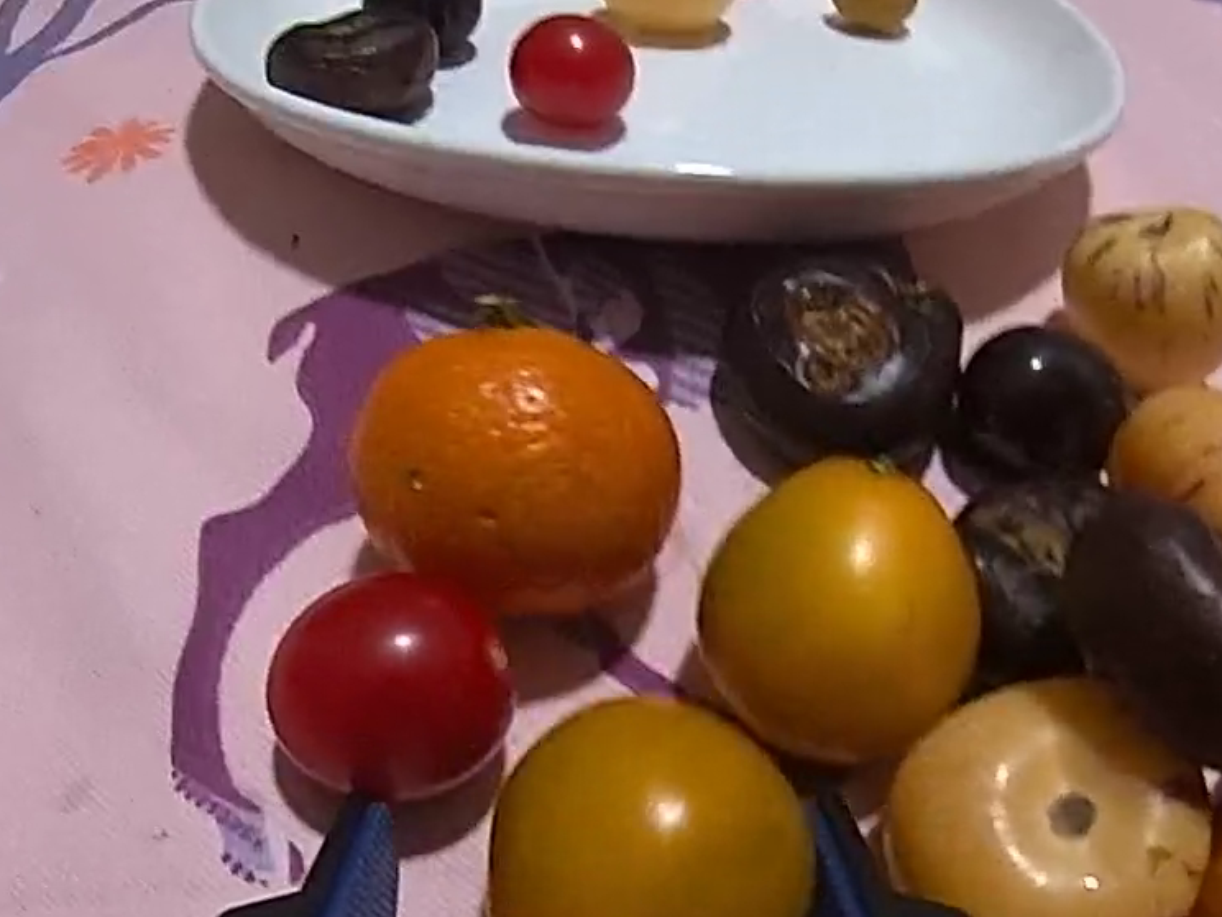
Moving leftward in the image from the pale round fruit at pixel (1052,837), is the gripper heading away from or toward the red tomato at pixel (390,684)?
toward
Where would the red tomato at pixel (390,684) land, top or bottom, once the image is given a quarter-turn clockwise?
top
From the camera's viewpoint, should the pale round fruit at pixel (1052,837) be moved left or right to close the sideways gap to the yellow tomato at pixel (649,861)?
left
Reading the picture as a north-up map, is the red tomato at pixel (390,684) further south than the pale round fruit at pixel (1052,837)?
no
